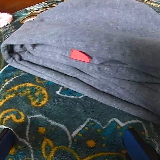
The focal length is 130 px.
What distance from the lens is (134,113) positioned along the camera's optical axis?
0.122 meters

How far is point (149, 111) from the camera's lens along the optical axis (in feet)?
0.386

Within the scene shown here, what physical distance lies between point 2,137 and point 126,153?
101 millimetres

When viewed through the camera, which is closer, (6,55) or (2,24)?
(6,55)

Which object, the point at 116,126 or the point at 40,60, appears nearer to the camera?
the point at 116,126

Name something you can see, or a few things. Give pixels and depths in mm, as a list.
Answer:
- small red tag (80, 56): 126 mm
- teal floral blanket (44, 133): 107 mm
- folded grey garment (108, 46): 111 mm

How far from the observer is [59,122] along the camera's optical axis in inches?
4.56

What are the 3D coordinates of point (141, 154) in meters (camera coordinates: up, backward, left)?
(-0.048, -0.071, -0.043)

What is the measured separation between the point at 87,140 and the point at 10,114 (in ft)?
0.260

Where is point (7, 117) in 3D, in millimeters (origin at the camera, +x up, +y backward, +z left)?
(-37, -113, 72)

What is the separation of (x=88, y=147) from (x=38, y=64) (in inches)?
4.49

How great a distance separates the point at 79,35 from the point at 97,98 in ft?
0.216

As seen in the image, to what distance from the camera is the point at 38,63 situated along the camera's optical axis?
15.9cm

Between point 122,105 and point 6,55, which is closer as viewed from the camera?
point 122,105

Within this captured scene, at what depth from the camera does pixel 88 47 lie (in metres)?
0.118

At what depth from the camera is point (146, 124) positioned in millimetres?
114

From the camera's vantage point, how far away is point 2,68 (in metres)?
0.163

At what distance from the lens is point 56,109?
4.95 inches
